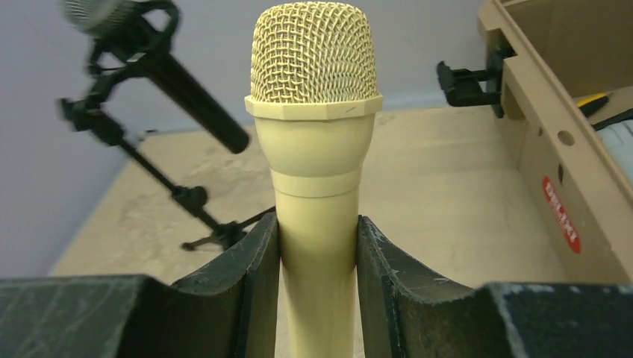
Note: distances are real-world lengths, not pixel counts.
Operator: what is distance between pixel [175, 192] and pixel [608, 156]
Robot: about 354 millimetres
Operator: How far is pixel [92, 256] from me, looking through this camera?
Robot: about 556 millimetres
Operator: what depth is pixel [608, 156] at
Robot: about 196 millimetres
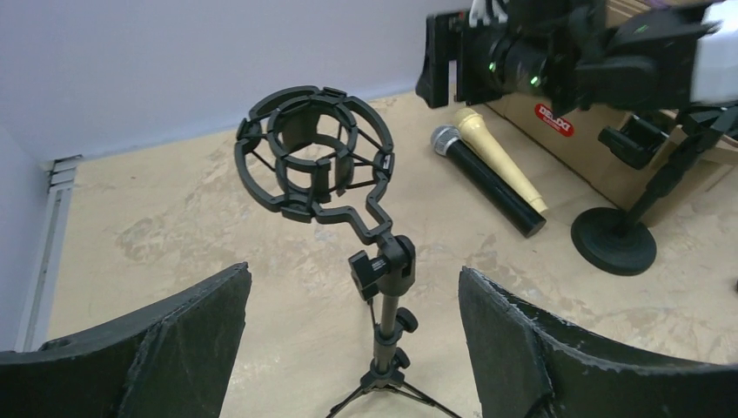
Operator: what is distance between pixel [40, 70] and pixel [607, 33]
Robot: about 707 millimetres
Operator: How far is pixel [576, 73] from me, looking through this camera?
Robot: about 308 millimetres
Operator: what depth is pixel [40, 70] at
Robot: about 530 millimetres
